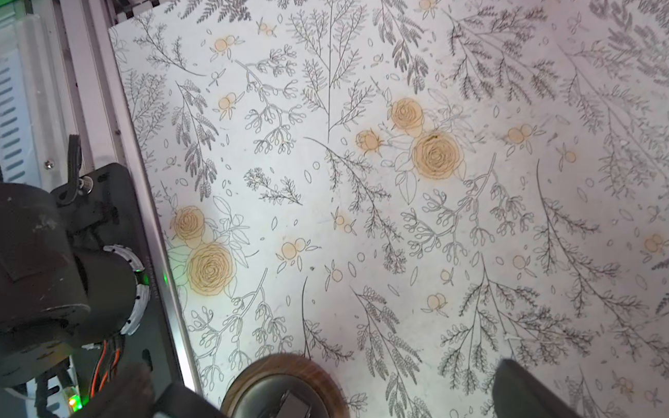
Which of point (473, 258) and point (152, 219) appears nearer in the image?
point (473, 258)

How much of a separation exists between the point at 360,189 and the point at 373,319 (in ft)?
0.308

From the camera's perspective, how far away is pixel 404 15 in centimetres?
31.3

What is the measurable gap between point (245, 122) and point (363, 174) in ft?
0.373

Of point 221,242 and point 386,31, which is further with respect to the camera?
point 386,31

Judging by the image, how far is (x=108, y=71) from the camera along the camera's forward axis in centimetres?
32.5

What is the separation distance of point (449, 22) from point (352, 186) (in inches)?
6.57

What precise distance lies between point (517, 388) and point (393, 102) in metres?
0.246

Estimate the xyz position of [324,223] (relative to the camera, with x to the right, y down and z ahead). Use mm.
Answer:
(-8, 10, 283)

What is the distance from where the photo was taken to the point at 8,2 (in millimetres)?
343

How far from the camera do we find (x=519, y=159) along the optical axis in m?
0.282

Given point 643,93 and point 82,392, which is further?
point 643,93

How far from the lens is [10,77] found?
32.6 cm

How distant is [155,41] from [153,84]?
0.148 feet

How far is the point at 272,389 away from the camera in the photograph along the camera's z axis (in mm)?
251

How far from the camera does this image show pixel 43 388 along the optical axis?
0.831 ft

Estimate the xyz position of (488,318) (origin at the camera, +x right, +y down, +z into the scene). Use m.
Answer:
(0.112, 0.073, 0.262)

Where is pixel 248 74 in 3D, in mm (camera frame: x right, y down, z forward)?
(-80, -117, 313)

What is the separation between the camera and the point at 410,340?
262 millimetres

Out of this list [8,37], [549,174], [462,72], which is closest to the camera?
[549,174]

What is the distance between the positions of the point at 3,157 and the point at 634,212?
0.535 metres

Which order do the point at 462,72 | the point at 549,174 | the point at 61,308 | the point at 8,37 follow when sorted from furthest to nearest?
the point at 8,37, the point at 462,72, the point at 549,174, the point at 61,308

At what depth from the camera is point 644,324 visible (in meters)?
0.255
